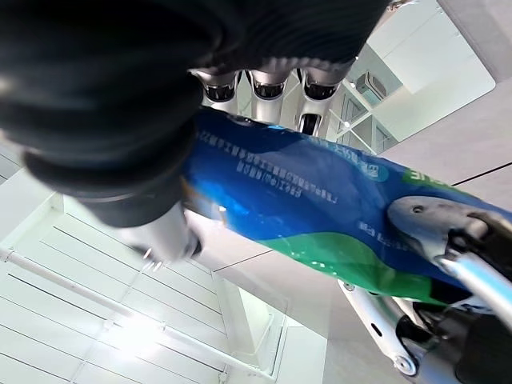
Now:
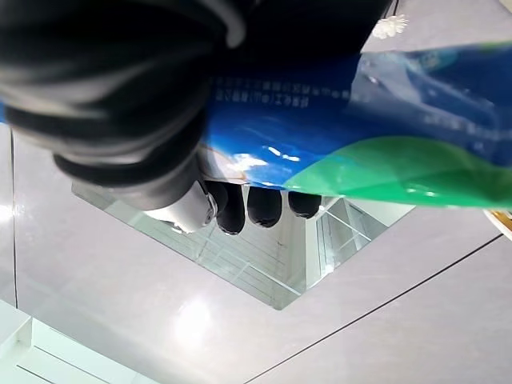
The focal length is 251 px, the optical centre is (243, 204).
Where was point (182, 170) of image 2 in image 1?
on the gripper
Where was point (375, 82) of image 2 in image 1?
moved
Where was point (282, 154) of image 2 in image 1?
moved
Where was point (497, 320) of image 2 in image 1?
out of view
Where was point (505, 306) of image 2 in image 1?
out of view
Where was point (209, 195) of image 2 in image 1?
on the gripper
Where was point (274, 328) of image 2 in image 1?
hidden
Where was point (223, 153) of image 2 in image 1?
moved
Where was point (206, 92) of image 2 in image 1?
on the gripper
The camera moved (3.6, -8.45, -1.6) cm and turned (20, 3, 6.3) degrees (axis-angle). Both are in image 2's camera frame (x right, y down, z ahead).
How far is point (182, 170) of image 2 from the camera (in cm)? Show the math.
Match in image 1: it moves with the camera, so can't triangulate
Depth: about 7.6 cm
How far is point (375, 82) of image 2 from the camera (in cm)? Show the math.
Match in image 1: it moved, so can't triangulate
Depth: about 7.1 cm
